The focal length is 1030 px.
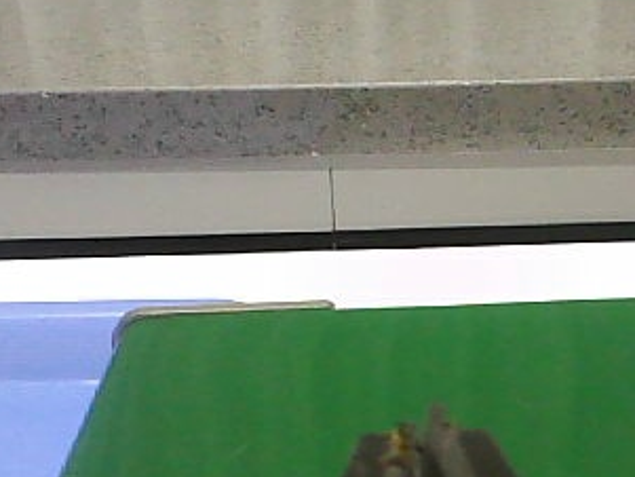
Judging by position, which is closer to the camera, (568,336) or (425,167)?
(568,336)

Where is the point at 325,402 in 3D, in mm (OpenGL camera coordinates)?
(3, -53, -334)

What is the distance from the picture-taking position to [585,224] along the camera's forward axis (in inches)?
22.79

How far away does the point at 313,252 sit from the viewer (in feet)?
1.896

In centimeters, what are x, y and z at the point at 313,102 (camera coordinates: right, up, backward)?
(-0.2, 7.1, -54.5)

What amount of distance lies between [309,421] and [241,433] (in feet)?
0.070

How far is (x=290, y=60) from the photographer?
0.585m

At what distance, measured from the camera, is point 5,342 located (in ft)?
1.554

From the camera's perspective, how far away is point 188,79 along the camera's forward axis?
562mm

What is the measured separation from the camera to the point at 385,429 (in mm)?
319

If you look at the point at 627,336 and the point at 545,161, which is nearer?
the point at 627,336

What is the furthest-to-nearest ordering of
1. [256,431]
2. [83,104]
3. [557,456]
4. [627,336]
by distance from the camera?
[83,104] → [627,336] → [256,431] → [557,456]

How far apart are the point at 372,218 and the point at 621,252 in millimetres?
140

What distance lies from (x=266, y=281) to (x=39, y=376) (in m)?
0.130

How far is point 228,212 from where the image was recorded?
0.591 m

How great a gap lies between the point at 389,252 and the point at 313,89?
99 millimetres

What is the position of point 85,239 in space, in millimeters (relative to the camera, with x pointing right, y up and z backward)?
(-131, -1, -604)

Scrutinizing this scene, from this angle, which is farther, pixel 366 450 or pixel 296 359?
pixel 296 359

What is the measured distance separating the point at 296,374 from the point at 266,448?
0.129 ft

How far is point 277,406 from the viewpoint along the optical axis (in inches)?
13.16

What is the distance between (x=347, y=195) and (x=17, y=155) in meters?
0.176

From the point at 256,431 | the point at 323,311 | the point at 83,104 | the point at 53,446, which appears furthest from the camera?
the point at 83,104

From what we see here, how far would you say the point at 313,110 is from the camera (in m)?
0.548
